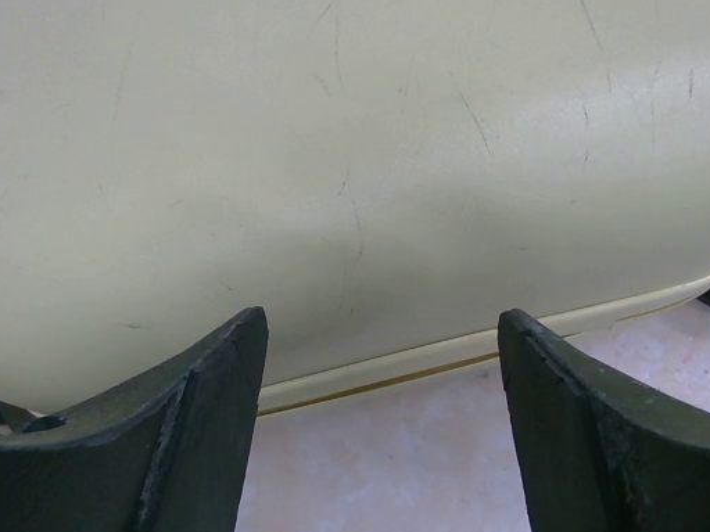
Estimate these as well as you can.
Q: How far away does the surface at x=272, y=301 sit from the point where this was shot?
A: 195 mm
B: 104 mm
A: A
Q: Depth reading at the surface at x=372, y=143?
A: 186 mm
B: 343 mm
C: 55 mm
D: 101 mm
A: A
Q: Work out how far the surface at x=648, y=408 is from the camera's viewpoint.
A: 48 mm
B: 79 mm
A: B
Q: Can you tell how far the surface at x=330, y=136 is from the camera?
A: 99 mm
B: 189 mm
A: B
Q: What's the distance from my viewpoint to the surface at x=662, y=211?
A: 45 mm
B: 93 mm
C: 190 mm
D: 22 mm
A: C
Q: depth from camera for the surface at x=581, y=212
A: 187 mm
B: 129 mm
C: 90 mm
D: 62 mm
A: A
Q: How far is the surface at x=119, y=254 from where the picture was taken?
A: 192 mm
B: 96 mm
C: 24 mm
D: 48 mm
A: A
